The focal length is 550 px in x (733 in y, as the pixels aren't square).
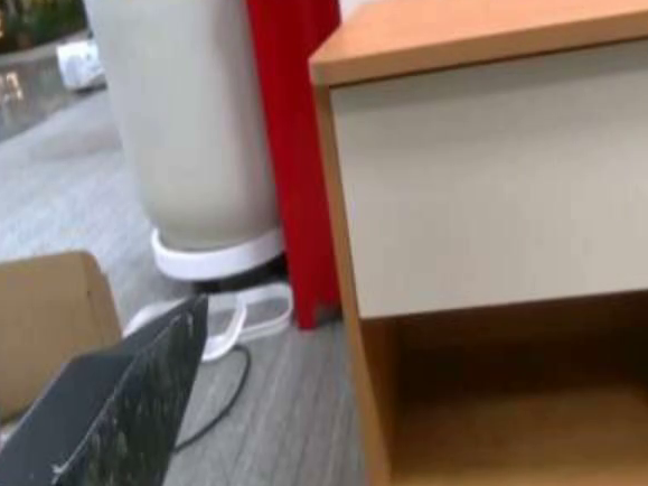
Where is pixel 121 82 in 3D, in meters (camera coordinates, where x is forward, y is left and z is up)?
(1.073, 0.369, 0.220)

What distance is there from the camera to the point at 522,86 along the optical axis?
14.99 inches

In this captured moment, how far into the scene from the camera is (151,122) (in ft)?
3.507

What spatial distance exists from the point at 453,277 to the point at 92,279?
2.166 ft

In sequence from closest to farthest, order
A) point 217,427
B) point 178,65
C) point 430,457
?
point 430,457, point 217,427, point 178,65

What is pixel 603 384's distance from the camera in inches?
26.11

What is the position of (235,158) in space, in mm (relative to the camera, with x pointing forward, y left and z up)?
(1086, 166, 120)

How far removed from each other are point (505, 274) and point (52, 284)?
740 mm

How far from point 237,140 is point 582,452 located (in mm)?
745

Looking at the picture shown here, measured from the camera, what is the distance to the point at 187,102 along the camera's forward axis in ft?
3.425

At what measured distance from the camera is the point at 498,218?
41.7cm

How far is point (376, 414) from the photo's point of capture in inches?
20.53

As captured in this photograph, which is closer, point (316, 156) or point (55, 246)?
point (316, 156)

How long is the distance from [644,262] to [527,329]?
37.0 cm

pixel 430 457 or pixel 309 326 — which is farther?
pixel 309 326

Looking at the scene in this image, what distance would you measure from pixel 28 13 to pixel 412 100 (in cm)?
622.2

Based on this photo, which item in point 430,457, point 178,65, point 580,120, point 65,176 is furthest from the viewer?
point 65,176

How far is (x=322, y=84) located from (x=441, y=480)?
0.373 metres

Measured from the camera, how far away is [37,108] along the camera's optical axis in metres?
3.642

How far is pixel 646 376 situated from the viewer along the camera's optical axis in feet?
2.156

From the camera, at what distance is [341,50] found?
0.421 meters

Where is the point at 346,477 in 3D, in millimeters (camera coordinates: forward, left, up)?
(733, -31, -240)

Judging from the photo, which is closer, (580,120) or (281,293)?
(580,120)
